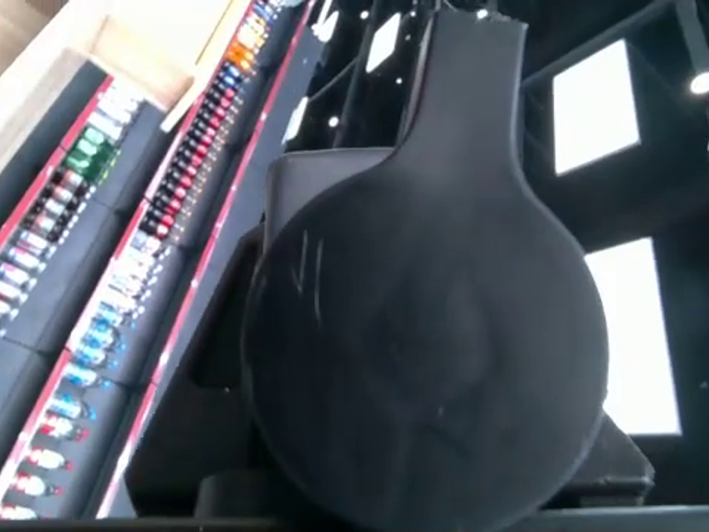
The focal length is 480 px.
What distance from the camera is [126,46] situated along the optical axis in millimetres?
712

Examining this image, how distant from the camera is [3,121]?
18.82 inches

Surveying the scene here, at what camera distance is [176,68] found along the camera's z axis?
2.427 feet

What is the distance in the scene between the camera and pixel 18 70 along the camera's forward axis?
1.582 ft
